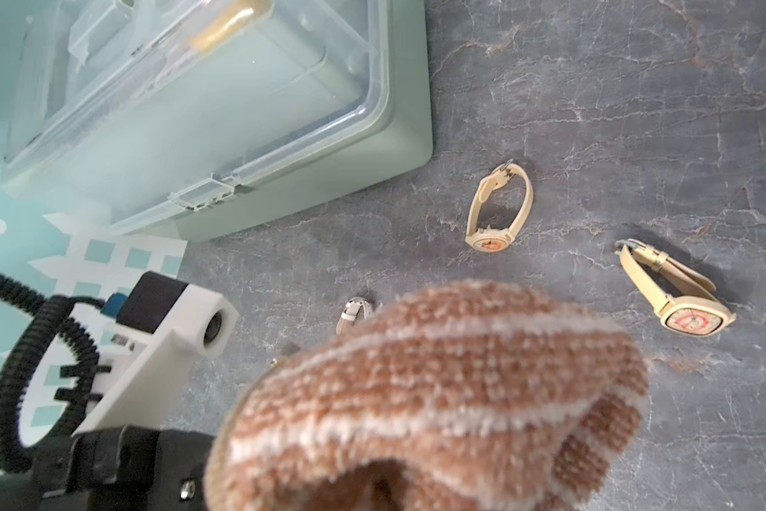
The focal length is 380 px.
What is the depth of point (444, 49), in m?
0.403
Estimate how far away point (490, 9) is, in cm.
38.3
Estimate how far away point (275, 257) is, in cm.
48.5
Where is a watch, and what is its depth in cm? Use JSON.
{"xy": [691, 314], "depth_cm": 24.6}
